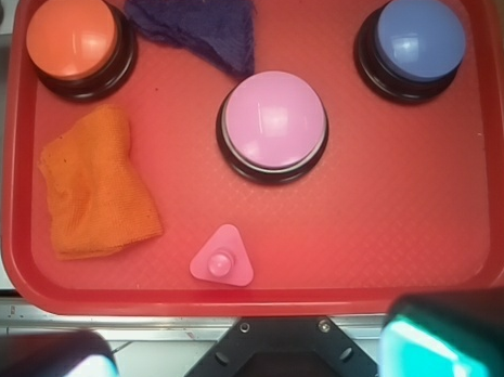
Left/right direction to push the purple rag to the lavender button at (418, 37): right.
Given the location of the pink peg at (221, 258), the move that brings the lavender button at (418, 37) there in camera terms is 14.8 centimetres to the left, 16.6 centimetres down and 0.9 centimetres forward.
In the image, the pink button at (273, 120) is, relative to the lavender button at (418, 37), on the left.
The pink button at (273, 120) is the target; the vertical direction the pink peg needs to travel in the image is up.
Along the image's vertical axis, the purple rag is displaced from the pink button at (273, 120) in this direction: up.
